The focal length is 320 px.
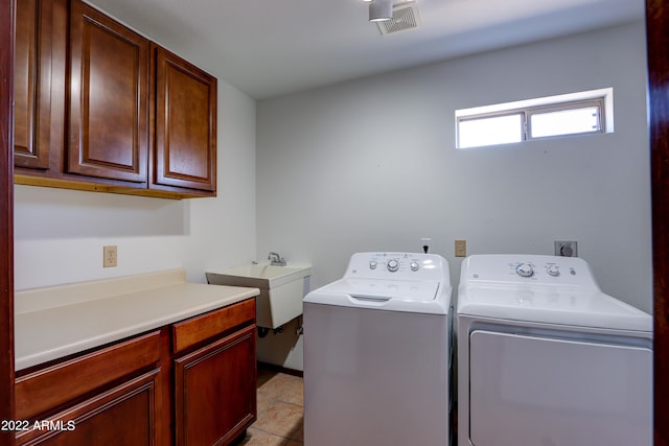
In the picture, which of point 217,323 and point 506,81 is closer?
point 217,323

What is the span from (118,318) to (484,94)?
2334mm

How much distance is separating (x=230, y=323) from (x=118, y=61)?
134cm

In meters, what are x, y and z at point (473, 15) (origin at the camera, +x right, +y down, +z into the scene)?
(0.73, -1.10, 1.67)

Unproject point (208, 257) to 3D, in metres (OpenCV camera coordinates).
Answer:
(-0.93, 0.25, 2.32)

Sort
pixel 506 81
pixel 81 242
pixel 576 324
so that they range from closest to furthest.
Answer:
pixel 576 324 → pixel 81 242 → pixel 506 81

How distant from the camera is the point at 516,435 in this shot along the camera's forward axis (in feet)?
3.95

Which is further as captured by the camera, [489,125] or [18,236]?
[489,125]

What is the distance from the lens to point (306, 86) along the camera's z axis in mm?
2527

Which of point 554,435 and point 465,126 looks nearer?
point 554,435

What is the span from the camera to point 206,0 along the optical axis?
1.54m

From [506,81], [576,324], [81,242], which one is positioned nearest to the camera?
[576,324]

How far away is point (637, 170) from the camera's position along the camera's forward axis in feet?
5.66

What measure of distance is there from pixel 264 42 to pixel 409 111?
1.05m

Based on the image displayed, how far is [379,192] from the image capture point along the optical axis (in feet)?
7.68

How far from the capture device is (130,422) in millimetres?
1149

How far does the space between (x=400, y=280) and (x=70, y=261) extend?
1.67m

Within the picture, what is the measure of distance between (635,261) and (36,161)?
9.21 feet

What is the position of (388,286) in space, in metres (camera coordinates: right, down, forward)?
(0.28, 0.34, 1.67)

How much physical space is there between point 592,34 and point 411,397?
219cm

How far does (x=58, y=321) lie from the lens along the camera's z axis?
4.00 ft

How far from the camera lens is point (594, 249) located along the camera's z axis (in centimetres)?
180

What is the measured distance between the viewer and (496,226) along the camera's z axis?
2.00 meters
